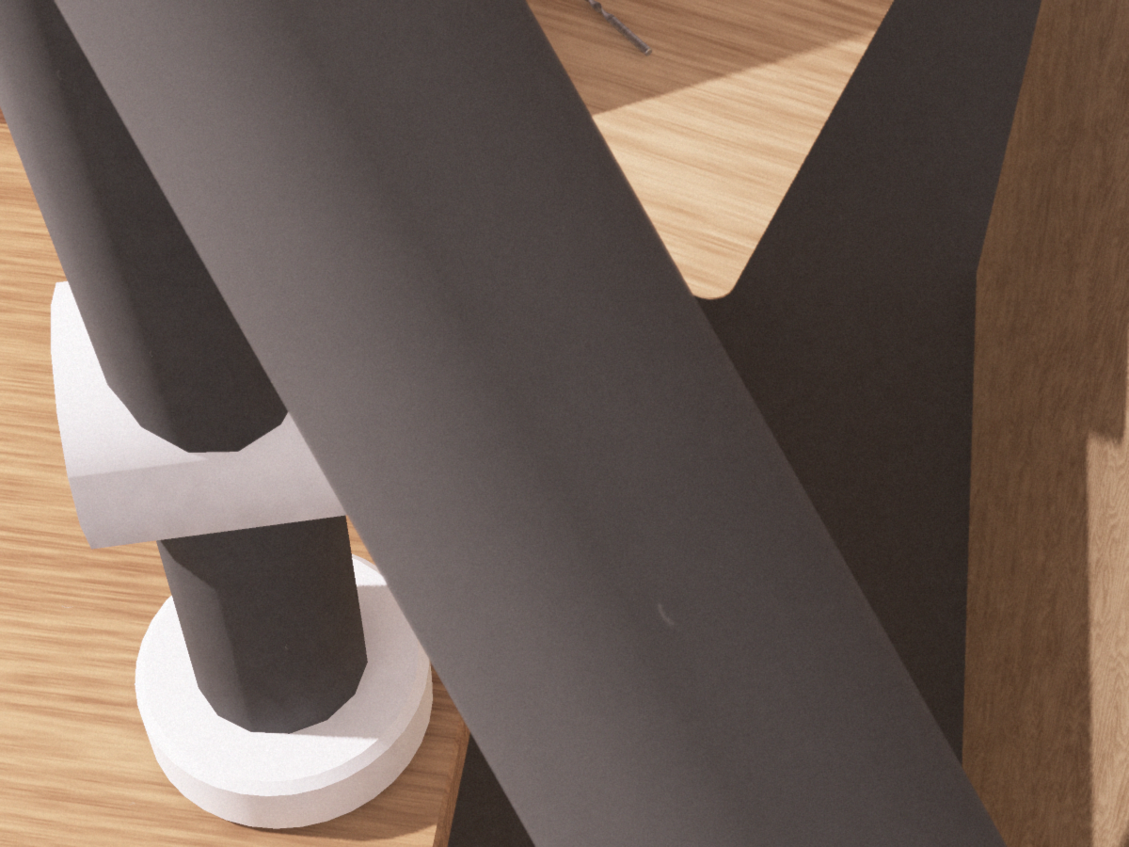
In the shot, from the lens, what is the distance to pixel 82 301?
556 mm

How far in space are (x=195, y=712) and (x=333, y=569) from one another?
0.107 m

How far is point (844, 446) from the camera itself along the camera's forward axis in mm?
1902

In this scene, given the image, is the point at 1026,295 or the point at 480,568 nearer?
the point at 480,568

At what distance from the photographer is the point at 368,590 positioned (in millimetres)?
806

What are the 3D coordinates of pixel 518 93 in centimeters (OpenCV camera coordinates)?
(-0.7, -5.1, 30.8)

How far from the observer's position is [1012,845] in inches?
53.77

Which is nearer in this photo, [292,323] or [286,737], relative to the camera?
[292,323]

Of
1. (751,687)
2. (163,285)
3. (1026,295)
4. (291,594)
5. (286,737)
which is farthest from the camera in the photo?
(1026,295)

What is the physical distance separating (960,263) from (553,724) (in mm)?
1804

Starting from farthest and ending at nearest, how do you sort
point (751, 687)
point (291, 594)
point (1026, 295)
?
point (1026, 295) → point (291, 594) → point (751, 687)

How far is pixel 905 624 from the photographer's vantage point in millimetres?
1779

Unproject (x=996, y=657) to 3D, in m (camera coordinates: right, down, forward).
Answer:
(0.338, 0.183, 1.555)

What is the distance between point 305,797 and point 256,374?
236 millimetres

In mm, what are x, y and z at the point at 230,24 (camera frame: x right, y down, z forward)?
(-50, -60, 298)

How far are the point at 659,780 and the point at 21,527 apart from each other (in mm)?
623

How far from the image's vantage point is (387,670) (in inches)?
30.84

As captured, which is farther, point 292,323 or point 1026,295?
point 1026,295

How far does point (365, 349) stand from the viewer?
0.302 metres

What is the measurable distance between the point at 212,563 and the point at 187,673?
12.3 cm

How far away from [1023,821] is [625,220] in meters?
1.103

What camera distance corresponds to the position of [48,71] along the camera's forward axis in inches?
17.32

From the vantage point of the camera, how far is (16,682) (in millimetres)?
821
